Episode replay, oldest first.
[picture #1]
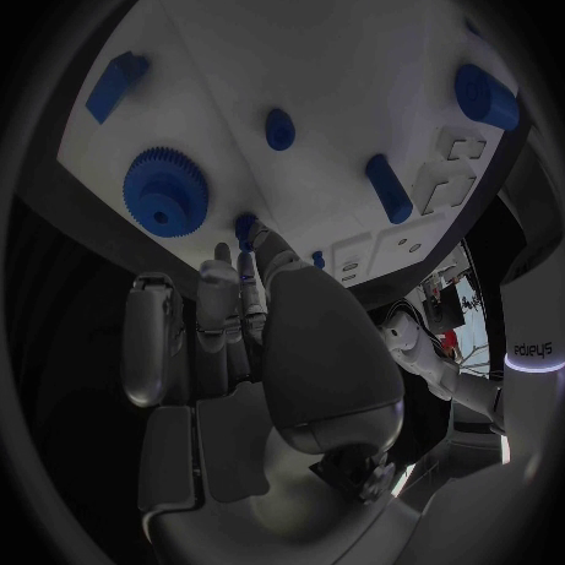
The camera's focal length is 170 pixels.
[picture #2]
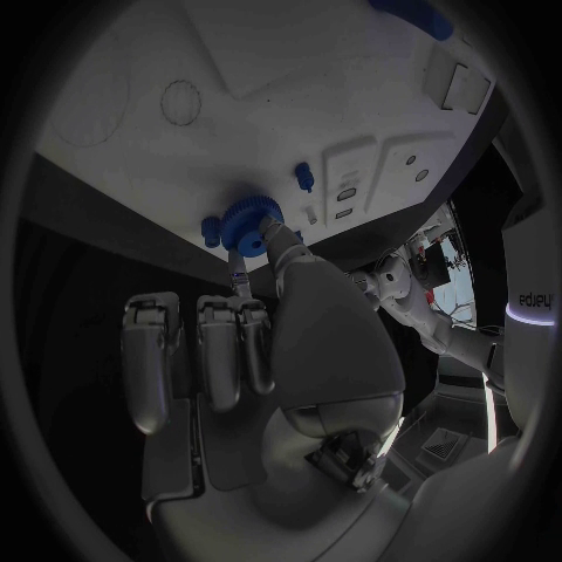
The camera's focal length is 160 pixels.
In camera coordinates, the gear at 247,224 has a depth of 14.5 centimeters.
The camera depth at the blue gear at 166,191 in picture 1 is 7.9 centimeters.
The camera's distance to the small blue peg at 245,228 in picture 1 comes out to 12.9 centimeters.
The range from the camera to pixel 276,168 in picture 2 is 12.1 centimeters.
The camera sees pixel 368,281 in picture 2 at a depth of 33.6 centimeters.
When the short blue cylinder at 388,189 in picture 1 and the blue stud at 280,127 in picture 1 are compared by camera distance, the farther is the short blue cylinder.
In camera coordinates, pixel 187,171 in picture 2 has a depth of 9.5 centimeters.
